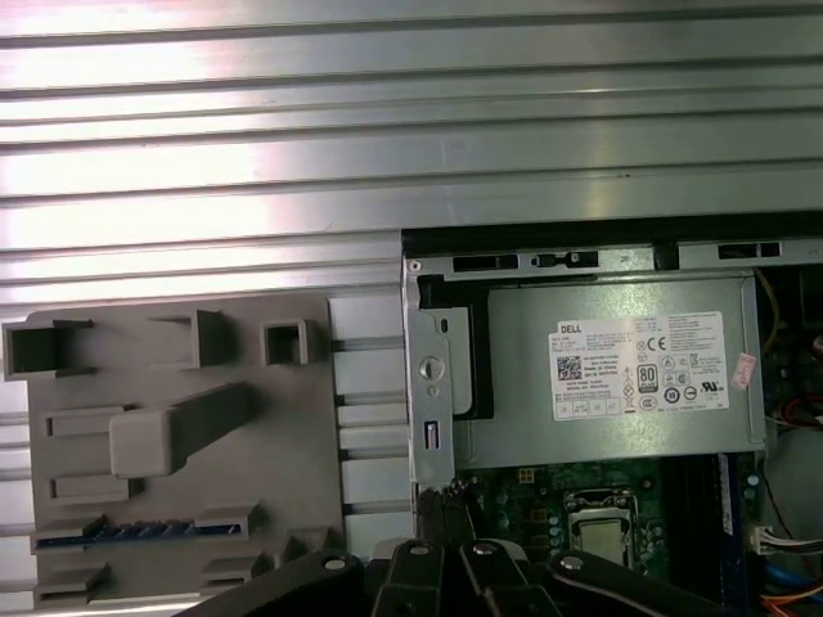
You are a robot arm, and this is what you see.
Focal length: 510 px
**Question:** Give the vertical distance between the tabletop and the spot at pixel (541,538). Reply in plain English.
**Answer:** It's 1.6 centimeters up.

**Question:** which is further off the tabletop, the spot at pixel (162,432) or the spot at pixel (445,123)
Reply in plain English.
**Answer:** It's the spot at pixel (162,432).

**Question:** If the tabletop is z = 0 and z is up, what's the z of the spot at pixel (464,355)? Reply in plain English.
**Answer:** Its height is 16.7 centimeters.

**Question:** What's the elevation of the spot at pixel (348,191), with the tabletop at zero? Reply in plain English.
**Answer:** It's 0.0 centimeters up.

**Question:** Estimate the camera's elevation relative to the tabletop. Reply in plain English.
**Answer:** The camera is at 37.2 centimeters.

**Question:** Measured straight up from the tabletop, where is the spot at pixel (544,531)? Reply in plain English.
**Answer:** It's 1.6 centimeters up.

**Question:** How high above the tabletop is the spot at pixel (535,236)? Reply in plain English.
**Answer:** Its height is 16.9 centimeters.

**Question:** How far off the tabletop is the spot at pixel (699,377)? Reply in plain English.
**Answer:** It's 15.5 centimeters up.

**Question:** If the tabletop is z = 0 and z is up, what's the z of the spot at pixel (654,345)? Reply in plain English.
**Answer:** It's 15.5 centimeters up.

